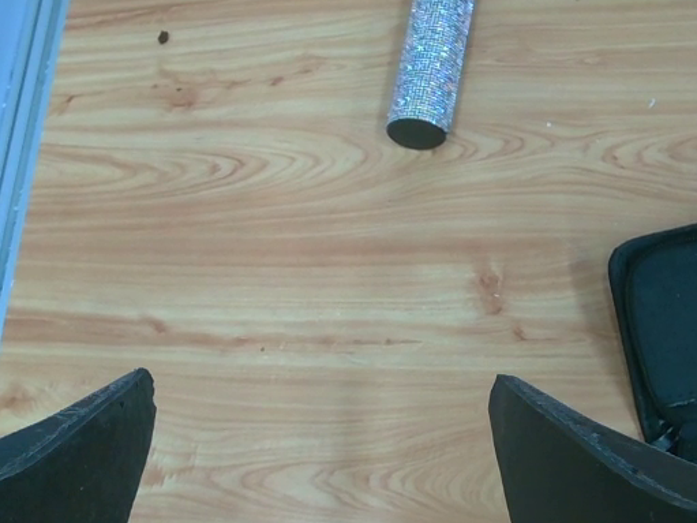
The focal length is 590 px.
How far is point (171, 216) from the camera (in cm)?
40.1
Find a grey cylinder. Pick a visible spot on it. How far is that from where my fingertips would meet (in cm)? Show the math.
Where the fingertips would meet: pixel (321, 387), depth ≈ 14.9 cm
Grey cylinder: pixel (430, 66), depth ≈ 36.0 cm
Ahead = object depth - fingertip depth = 36.0 - 14.9 = 21.1 cm
Right of the fingertips ≈ 6.5 cm
Down from the fingertips ≈ -17.2 cm
Total distance = sqrt(ahead^2 + right^2 + down^2) = sqrt(21.1^2 + 6.5^2 + (-17.2)^2) = 28.0 cm
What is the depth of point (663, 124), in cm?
36.4
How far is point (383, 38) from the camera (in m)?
0.411
